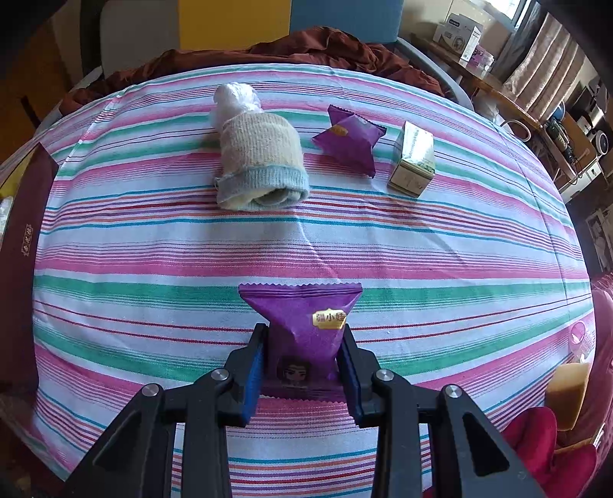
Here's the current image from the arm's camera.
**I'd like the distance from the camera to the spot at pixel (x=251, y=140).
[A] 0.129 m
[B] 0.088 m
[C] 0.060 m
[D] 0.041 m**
A

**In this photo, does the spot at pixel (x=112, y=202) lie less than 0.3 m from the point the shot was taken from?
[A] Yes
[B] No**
A

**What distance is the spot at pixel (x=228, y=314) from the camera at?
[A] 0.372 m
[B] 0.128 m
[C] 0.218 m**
B

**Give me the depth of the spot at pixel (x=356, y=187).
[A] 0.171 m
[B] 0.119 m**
A

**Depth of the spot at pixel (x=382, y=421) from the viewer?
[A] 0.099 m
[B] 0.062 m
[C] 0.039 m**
B

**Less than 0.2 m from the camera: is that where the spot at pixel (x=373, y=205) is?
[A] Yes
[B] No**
A

